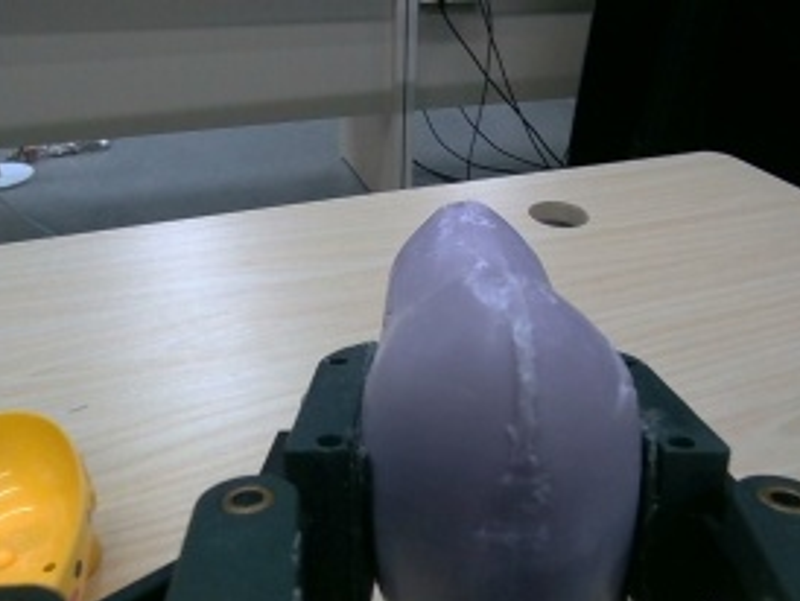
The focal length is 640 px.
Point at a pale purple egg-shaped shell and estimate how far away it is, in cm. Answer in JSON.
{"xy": [494, 409], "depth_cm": 6.5}
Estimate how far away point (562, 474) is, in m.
0.07
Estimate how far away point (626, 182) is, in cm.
61.4
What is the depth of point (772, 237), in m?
0.53
